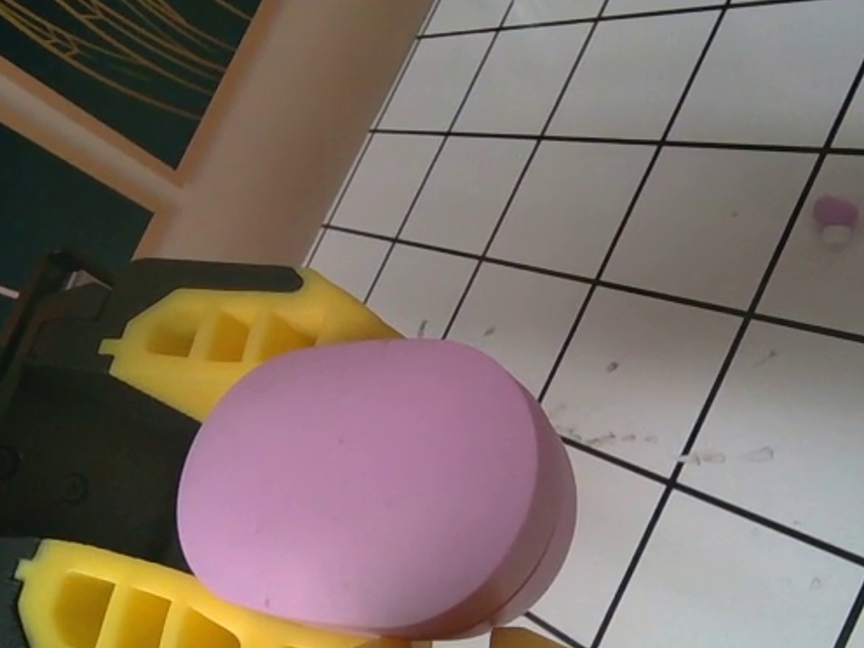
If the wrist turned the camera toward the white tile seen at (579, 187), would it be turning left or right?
right
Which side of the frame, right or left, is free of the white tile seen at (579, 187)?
left
